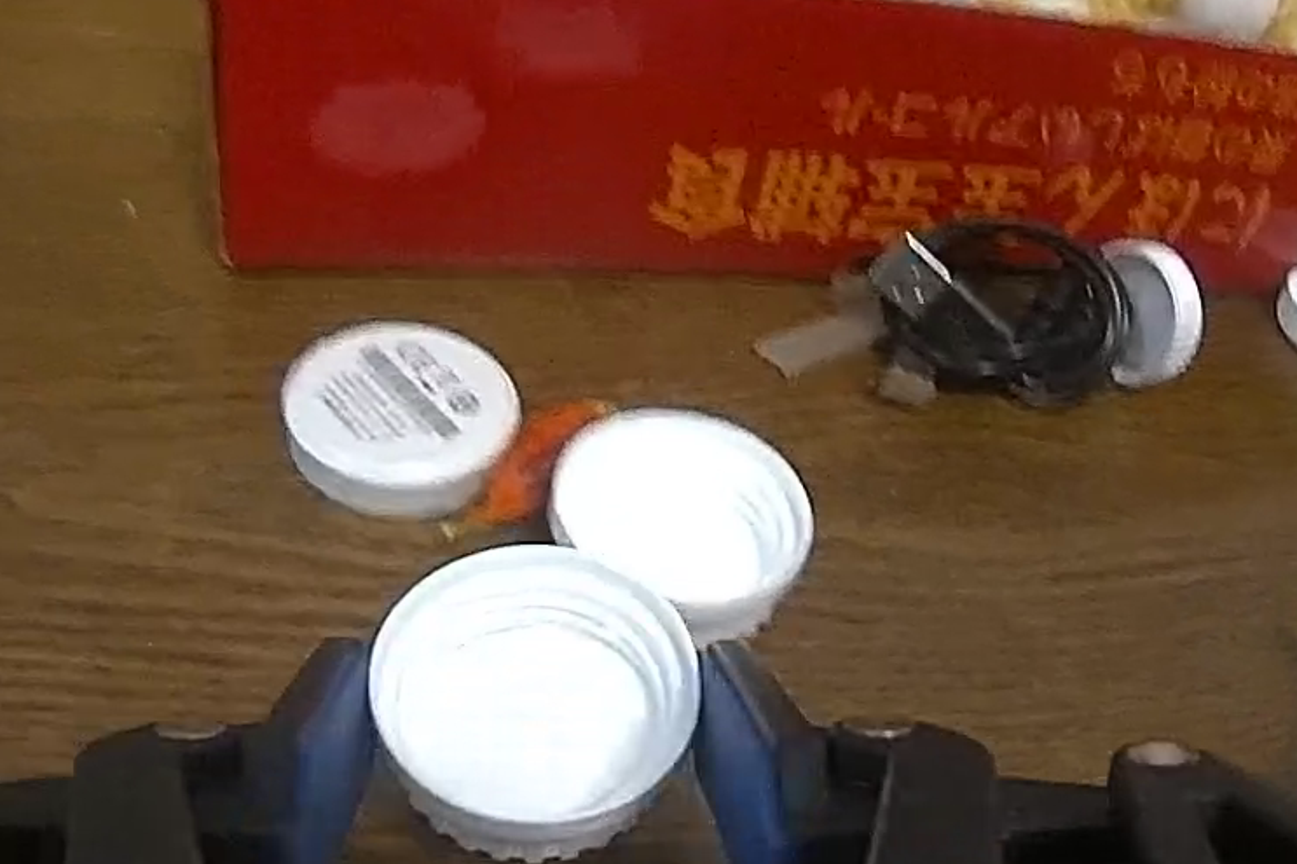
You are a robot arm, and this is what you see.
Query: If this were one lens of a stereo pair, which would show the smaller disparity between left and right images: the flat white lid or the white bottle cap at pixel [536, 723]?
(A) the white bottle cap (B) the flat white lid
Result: (B) the flat white lid
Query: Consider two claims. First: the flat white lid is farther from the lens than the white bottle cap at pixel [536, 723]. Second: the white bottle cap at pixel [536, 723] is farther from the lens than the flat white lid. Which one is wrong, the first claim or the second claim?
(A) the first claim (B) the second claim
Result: (B) the second claim
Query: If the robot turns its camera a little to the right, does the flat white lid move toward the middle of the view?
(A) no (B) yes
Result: (A) no
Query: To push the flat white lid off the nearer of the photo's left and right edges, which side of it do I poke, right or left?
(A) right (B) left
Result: (A) right
